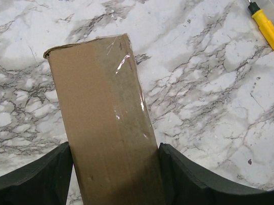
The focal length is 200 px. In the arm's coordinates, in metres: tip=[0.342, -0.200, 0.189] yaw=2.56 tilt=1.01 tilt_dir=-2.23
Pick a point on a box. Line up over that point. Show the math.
Box: pixel (106, 131)
Going straight down, the gripper lands at: (116, 148)
Error right in the picture: about -0.009 m
Error up in the picture: about 0.012 m
Picture right, in the arm's axes = (cos(yaw), sin(yaw)) = (cos(2.56), sin(2.56)) = (-0.836, 0.549)
Picture up, in the arm's axes = (-sin(yaw), cos(yaw)) = (-0.549, -0.836)
Move = error right * picture right + error up * picture up = -0.009 * (-0.836, 0.549) + 0.012 * (-0.549, -0.836) = (0.001, -0.015) m
Target = tip + move = (0.342, -0.200) + (0.001, -0.015) = (0.343, -0.215) m
Distance to move = sqrt(0.001^2 + (-0.015)^2) = 0.015 m
Already lined up (within 0.02 m)? 0.015 < 0.02, so yes
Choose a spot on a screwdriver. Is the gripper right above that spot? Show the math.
Screwdriver: pixel (266, 28)
Going straight down, the gripper lands at: (116, 148)
Error right in the picture: about 0.289 m
Error up in the picture: about 0.223 m
Picture right, in the arm's axes = (cos(yaw), sin(yaw)) = (cos(2.56), sin(2.56)) = (-0.836, 0.549)
Picture up, in the arm's axes = (-sin(yaw), cos(yaw)) = (-0.549, -0.836)
Move = error right * picture right + error up * picture up = 0.289 * (-0.836, 0.549) + 0.223 * (-0.549, -0.836) = (-0.364, -0.028) m
Target = tip + move = (0.342, -0.200) + (-0.364, -0.028) = (-0.022, -0.228) m
Distance to move = sqrt((-0.364)^2 + (-0.028)^2) = 0.365 m
Lined up (within 0.02 m)? 0.365 >= 0.02, so no
